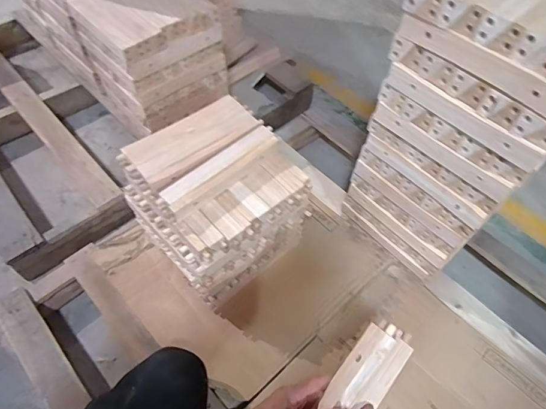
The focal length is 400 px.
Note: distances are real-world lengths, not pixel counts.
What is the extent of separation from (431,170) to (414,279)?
326mm

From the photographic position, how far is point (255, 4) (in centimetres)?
161.1

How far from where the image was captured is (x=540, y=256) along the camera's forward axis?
43.07 inches

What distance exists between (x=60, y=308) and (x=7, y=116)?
65.6 cm

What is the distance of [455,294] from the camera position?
0.90 metres

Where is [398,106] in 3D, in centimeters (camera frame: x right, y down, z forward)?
(20.7, -16.0, 66.6)

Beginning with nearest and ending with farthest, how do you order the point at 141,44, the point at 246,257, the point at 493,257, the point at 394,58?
the point at 394,58 < the point at 246,257 < the point at 141,44 < the point at 493,257

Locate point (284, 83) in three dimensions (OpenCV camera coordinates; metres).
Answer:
(0.041, -0.410, 1.391)

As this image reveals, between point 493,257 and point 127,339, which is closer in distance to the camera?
point 127,339

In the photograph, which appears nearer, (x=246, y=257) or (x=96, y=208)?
(x=246, y=257)

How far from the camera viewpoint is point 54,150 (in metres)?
1.16

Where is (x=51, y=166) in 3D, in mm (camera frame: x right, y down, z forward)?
(-679, -113, 1255)

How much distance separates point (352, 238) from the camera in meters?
0.97

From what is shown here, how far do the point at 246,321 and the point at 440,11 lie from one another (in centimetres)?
66.0

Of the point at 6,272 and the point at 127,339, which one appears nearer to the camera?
the point at 127,339

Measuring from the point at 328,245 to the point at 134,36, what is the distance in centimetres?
66.2

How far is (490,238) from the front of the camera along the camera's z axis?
100.0 cm

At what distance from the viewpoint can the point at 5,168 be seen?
1.20 meters

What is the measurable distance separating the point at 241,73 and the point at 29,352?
965 mm

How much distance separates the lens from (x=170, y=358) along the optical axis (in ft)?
2.23

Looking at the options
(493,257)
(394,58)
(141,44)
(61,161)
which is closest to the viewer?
(394,58)

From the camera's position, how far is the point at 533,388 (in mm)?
764

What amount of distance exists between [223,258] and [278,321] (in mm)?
218
